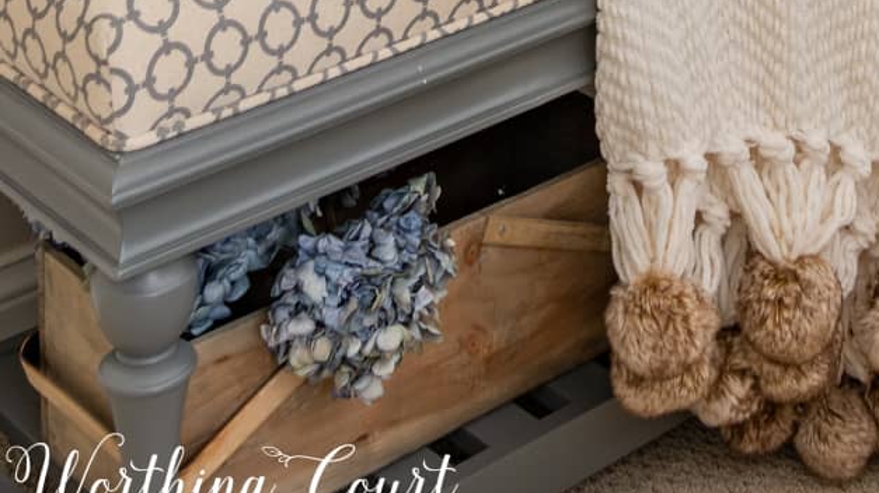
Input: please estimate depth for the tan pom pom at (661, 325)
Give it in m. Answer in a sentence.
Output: By my estimate, the tan pom pom at (661, 325) is 1.84m from the camera.
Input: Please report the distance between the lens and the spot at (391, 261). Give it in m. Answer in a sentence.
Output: Seen from the camera, the spot at (391, 261) lies at a depth of 1.76m.
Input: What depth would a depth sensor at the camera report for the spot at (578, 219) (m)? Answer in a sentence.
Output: Along the camera's viewing axis, the spot at (578, 219) is 1.95m out.
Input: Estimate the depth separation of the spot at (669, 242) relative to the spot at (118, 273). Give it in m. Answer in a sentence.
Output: The range offset of the spot at (669, 242) beyond the spot at (118, 273) is 0.27m.
